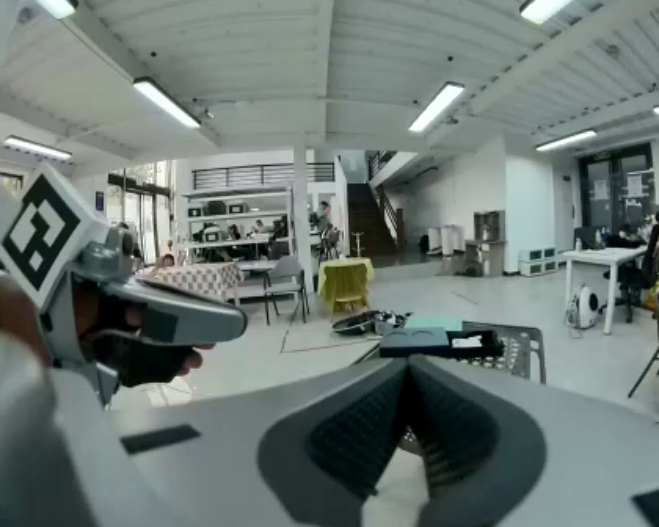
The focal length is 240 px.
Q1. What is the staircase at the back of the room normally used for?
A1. Walking between floors

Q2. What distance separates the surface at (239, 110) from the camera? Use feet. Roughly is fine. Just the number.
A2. 10

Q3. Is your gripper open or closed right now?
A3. The gripper is closed, with its two fingertips meeting.

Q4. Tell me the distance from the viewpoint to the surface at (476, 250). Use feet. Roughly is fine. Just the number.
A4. 13

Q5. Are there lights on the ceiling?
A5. Yes, several long lights are on the ceiling.

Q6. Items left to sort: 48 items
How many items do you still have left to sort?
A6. I have 48 items left to sort.

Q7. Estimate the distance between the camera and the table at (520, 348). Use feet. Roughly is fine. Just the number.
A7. 2

